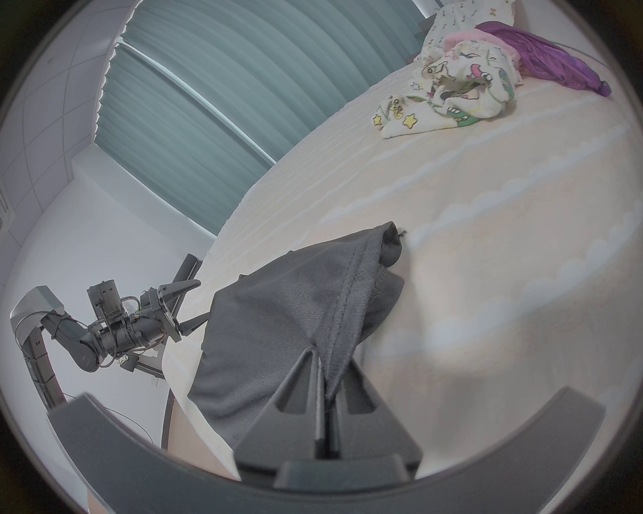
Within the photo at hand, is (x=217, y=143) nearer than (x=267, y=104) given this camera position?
No

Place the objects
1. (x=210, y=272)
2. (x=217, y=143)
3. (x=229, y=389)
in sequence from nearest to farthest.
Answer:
(x=229, y=389), (x=210, y=272), (x=217, y=143)

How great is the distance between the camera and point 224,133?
4.115 feet

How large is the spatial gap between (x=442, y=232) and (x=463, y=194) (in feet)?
0.136

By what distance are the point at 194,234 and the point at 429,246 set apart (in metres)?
2.743

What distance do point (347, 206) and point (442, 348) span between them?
0.180 meters

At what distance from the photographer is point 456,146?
13.7 centimetres

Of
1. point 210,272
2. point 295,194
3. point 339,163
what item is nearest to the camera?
point 339,163

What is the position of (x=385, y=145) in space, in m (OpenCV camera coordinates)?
(0.101, -0.175, 0.233)

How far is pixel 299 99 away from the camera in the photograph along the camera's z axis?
106.6 centimetres

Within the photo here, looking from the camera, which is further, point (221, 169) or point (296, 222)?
point (221, 169)

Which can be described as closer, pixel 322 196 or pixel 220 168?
pixel 322 196

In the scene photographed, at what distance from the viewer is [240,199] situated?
185.9cm

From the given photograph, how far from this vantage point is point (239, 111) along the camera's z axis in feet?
3.666

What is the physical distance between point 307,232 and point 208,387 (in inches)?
9.74

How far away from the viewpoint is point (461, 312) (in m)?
0.079

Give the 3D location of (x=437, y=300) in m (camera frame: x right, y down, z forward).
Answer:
(0.071, 0.026, 0.092)

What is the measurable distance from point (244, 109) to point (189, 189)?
122.4 centimetres

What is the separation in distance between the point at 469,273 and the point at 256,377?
17.6cm

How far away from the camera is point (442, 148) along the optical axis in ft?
0.489

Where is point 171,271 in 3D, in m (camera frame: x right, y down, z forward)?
(-1.907, 0.173, 1.797)

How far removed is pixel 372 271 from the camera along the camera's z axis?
3.81 inches

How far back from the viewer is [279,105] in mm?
1102
